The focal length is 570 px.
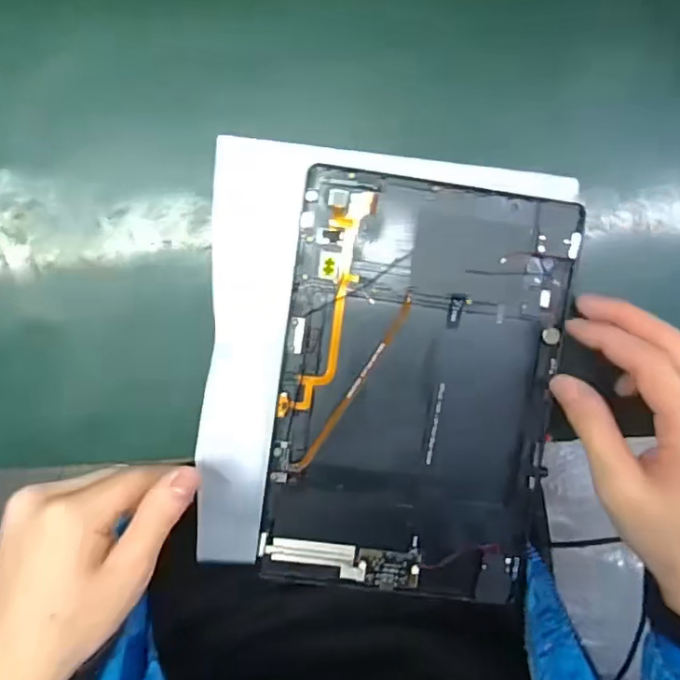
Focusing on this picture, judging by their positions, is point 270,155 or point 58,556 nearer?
point 58,556

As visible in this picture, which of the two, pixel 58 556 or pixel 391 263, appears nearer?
pixel 58 556

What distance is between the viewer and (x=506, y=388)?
0.332 meters

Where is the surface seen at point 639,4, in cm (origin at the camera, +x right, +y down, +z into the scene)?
(16.8, -18.8, 32.2)

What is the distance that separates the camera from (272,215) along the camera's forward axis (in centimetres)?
31.2

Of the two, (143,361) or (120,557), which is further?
(143,361)

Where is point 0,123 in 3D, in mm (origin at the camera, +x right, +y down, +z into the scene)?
(-184, -117, 310)

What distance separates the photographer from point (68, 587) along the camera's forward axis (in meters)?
0.272

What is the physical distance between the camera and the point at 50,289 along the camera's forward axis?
31.6 cm

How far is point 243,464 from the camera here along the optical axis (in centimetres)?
32.5

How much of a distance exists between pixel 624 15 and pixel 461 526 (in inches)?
12.20

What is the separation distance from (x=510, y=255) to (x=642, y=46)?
0.468ft

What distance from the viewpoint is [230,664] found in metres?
0.398

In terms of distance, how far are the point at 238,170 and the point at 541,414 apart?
0.721 feet

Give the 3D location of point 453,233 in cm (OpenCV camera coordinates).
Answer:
(6.2, -5.8, 31.3)

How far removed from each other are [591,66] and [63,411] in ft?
1.208

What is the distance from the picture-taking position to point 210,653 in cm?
39.8

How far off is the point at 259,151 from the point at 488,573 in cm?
27.5

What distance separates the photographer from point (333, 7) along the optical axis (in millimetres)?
384

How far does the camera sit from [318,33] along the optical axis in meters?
0.387

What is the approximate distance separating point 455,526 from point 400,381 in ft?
0.307
